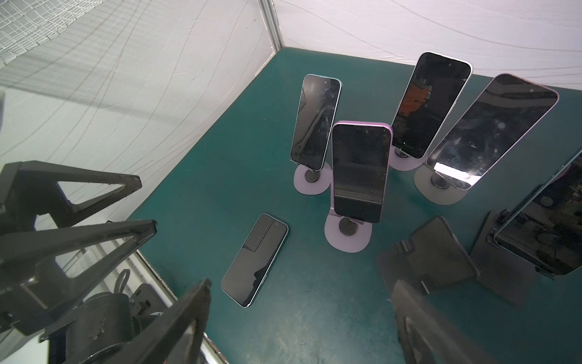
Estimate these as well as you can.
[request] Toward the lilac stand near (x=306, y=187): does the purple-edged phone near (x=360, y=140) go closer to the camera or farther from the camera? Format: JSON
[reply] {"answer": "farther"}
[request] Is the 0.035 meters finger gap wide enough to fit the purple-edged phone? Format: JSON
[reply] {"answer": false}
